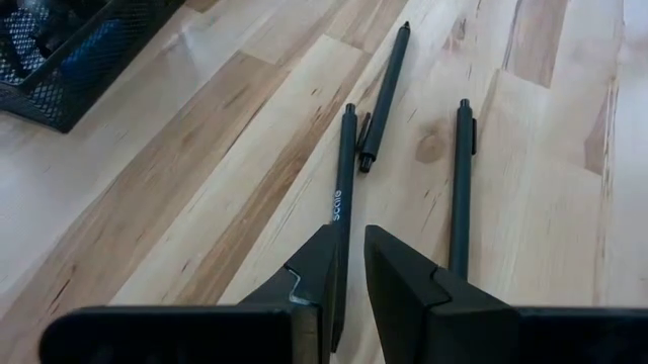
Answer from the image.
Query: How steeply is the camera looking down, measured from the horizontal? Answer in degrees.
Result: around 61°
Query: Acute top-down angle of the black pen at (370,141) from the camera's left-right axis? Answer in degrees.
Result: around 72°
